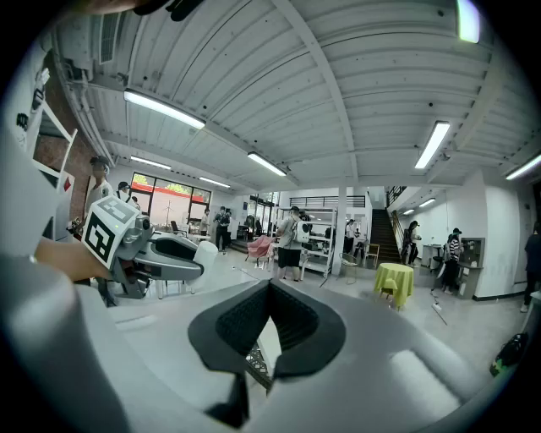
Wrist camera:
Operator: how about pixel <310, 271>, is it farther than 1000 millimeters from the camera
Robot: Yes.
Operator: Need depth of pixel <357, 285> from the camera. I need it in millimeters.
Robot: 2425 millimeters.
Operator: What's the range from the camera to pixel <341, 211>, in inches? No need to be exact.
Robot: 132 inches.
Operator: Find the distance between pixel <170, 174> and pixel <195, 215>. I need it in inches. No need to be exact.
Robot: 75 inches.
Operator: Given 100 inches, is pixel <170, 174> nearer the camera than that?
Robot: No.
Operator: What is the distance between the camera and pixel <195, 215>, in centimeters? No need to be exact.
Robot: 488 centimeters.
